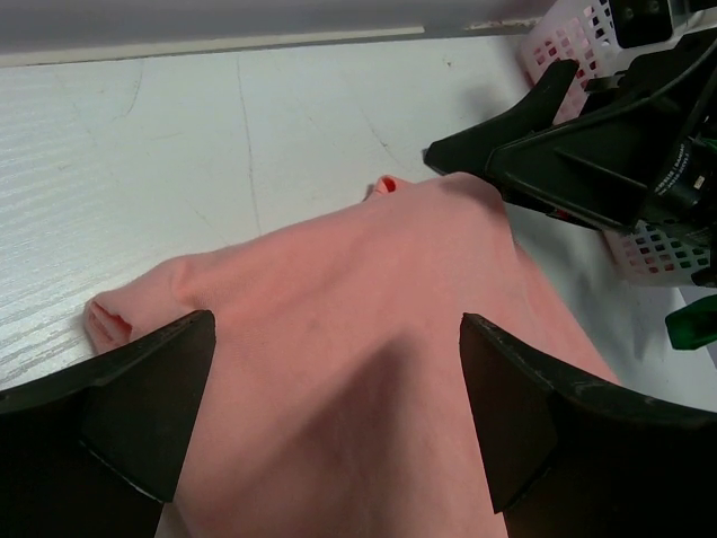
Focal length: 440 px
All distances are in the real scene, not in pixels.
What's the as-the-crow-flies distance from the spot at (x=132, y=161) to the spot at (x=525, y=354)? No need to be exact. 15 cm
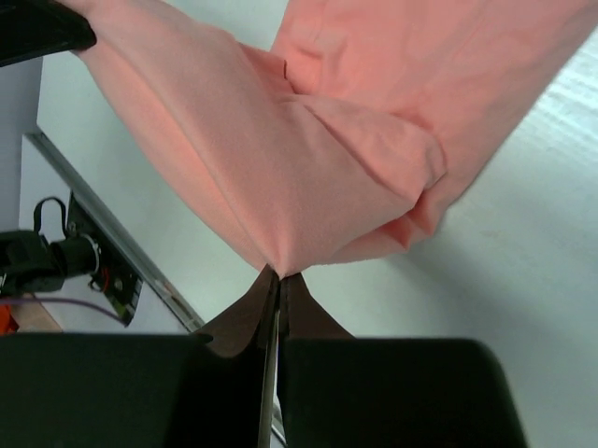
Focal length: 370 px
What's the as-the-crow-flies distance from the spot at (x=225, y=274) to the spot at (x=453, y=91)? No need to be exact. 30 cm
